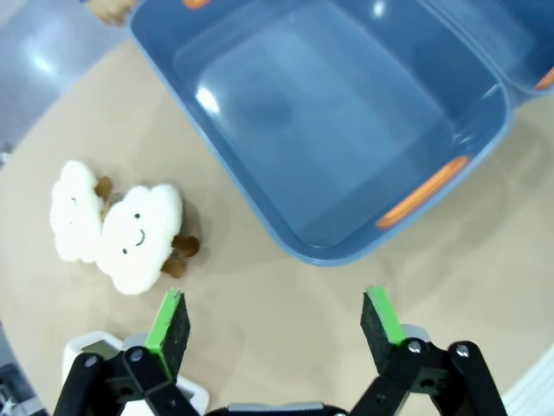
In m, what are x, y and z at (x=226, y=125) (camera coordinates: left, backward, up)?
(0.047, -0.286, 0.082)

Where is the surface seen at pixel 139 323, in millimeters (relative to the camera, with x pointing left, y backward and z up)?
(137, -281, -111)

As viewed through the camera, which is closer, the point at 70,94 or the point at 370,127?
the point at 370,127

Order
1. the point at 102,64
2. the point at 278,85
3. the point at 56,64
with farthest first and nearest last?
the point at 56,64 > the point at 102,64 > the point at 278,85

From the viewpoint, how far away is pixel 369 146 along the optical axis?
0.269 metres

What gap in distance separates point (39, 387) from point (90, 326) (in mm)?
161

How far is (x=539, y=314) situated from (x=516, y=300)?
0.043m

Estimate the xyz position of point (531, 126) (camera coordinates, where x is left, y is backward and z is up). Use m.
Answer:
(-0.281, -0.256, 0.095)

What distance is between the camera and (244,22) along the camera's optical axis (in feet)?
0.967

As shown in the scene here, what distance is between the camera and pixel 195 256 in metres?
0.282

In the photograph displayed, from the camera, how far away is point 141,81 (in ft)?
1.020

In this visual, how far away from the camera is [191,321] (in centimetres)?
27.5

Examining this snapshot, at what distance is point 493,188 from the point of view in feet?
0.841

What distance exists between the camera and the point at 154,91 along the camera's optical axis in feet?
1.006

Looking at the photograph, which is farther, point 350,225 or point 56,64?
point 56,64

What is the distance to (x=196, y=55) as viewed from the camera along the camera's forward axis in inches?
11.67

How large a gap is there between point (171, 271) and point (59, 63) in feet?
5.144

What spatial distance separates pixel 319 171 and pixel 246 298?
130 mm

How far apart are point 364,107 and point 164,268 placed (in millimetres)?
237

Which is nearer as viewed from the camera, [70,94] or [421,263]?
[421,263]

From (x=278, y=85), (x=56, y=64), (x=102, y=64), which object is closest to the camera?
(x=278, y=85)

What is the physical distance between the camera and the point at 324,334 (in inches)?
10.29

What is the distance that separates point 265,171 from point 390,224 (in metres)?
0.128
